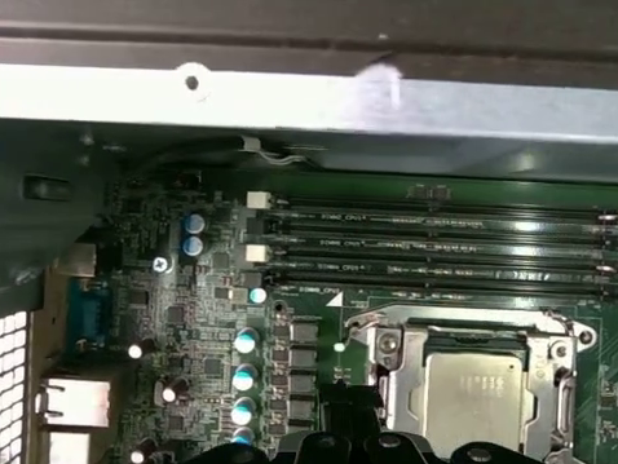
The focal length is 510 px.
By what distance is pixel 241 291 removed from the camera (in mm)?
210

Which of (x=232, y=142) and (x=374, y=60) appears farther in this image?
(x=232, y=142)

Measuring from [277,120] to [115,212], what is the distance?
169mm

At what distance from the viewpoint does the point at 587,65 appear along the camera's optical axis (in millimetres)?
61

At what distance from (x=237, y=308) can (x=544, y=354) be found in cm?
12.5

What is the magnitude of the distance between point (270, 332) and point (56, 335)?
82 millimetres

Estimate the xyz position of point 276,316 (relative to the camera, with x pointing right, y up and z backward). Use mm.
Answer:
(-14, -34, -213)

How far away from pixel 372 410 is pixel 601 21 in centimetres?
10.0

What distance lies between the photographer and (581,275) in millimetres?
206

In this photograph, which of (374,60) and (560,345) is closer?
(374,60)

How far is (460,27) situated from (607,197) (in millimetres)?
179

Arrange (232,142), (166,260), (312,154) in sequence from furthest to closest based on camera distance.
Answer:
(166,260) → (312,154) → (232,142)

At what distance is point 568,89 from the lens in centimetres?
6.1

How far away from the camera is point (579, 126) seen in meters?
0.06

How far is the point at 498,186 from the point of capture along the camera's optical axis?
20.7 cm

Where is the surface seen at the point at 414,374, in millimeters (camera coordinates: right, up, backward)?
(42, -56, -204)

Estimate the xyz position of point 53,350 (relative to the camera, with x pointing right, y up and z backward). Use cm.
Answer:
(-9.6, -4.5, -19.4)

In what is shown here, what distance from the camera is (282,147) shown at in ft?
0.59

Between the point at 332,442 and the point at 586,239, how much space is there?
150 millimetres

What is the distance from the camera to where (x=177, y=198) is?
213 millimetres

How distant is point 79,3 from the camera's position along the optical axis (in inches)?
2.45

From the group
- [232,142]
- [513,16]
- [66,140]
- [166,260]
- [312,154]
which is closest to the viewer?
[513,16]

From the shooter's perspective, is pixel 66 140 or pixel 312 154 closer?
pixel 66 140
